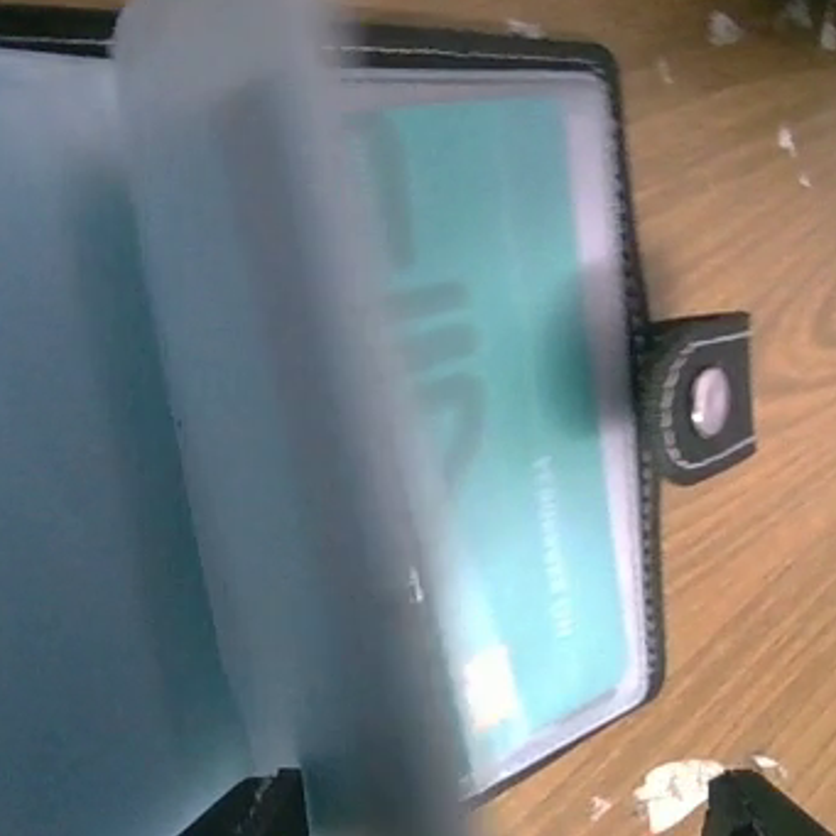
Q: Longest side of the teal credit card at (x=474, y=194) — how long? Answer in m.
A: 0.087 m
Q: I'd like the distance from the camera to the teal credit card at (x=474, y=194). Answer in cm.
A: 11.9 cm
